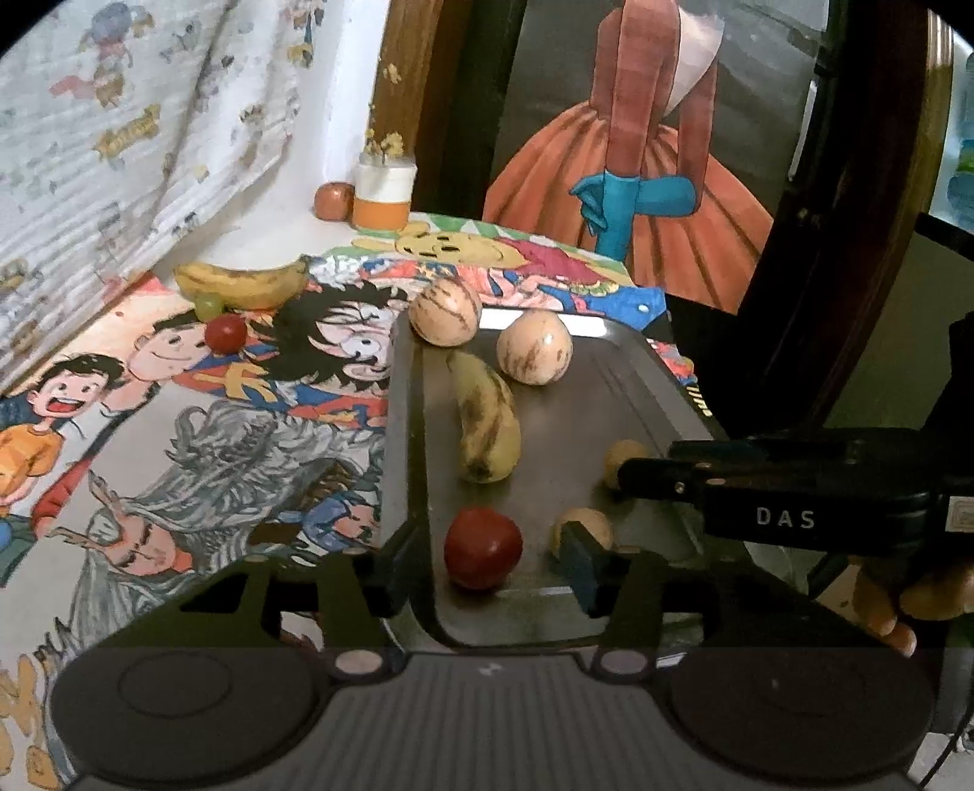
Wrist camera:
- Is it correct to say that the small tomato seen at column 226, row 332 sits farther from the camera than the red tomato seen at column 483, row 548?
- Yes.
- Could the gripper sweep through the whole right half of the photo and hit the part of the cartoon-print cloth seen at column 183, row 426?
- No.
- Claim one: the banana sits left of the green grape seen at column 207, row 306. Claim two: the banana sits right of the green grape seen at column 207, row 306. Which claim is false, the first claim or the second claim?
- The first claim.
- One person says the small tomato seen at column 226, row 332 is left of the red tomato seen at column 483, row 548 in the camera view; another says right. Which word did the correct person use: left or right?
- Left.
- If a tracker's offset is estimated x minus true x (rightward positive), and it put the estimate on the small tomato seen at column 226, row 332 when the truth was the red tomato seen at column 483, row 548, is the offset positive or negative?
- Negative.
